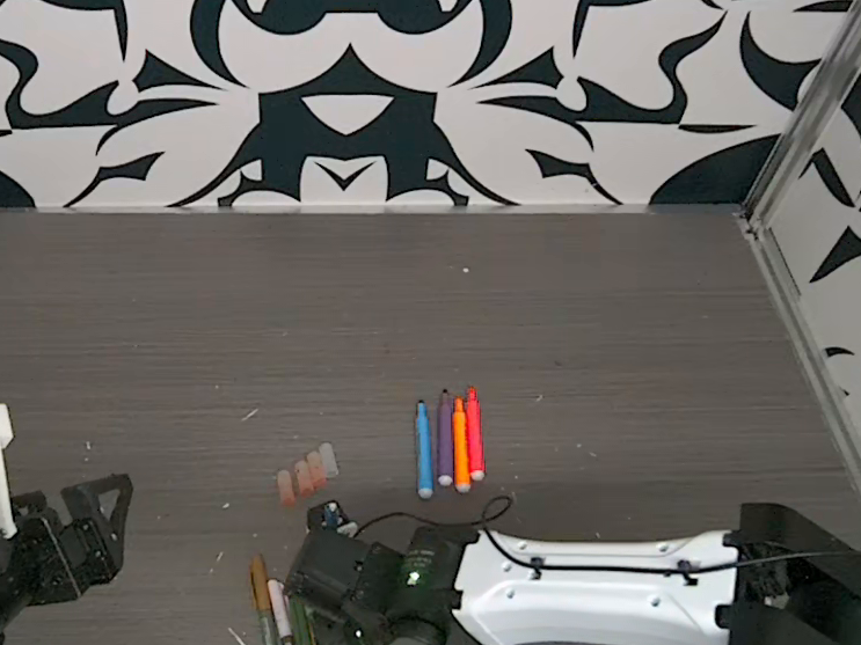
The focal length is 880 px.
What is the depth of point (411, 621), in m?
0.600
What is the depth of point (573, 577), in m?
0.533
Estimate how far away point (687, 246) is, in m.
1.221
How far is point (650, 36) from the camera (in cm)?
107.2
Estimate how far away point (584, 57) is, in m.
1.092
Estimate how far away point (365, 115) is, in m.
1.156
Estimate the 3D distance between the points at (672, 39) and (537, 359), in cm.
42.6
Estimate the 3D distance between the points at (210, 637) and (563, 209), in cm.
76.6
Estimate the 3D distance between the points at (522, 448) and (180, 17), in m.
0.645
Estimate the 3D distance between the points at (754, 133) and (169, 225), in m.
0.809
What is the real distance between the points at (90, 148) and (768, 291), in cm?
93.5
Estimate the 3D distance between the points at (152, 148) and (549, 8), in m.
0.537
